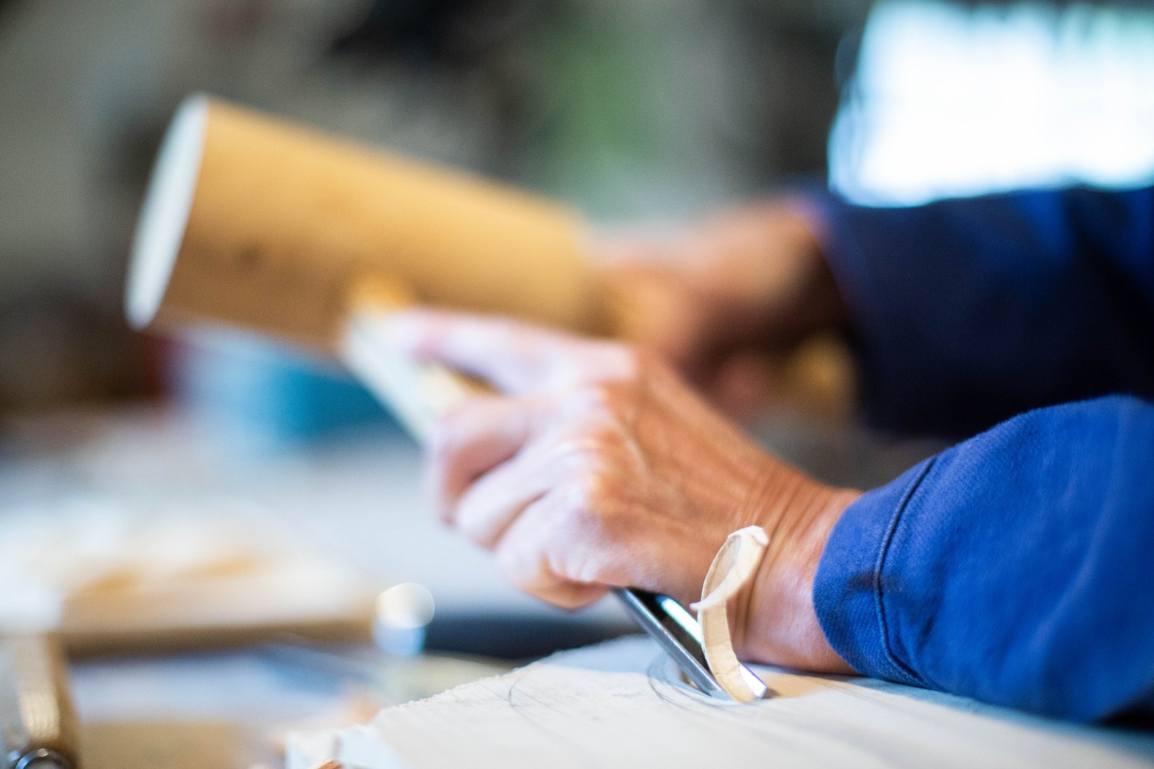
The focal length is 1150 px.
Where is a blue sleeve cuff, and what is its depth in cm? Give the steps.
Pixel: (864, 579)
Edges: (855, 669), (876, 489)
Size in the image = √((876 - 855)² + (669 - 489)²) = 181 px
Physical size ≈ 7.3 cm
Depth = focal length × physical size / size in the image = 1150 × 7.3 / 181 = 46.4 cm
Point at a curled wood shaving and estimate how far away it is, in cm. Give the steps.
Pixel: (716, 605)
Edges: (722, 688), (736, 531)
Size in the image = √((736 - 722)² + (688 - 531)²) = 158 px
Physical size ≈ 6.3 cm
Depth = focal length × physical size / size in the image = 1150 × 6.3 / 158 = 45.9 cm
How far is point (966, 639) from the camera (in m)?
0.421
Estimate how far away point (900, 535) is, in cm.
44.8
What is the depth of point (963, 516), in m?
0.432
